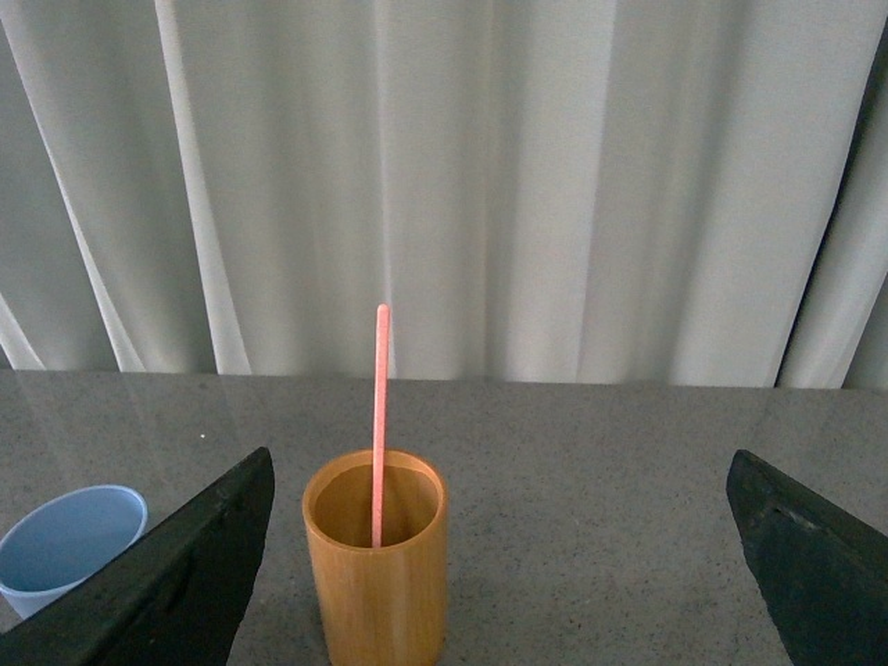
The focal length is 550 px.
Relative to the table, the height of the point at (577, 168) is 24.7 centimeters.
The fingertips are 29.1 centimeters off the table.
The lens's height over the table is 36.0 centimeters.
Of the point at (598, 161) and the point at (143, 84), the point at (143, 84) is higher.
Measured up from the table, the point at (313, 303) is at 8.3 centimeters.
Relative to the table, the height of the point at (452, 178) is 23.4 centimeters.
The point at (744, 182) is 23.2 centimeters above the table.
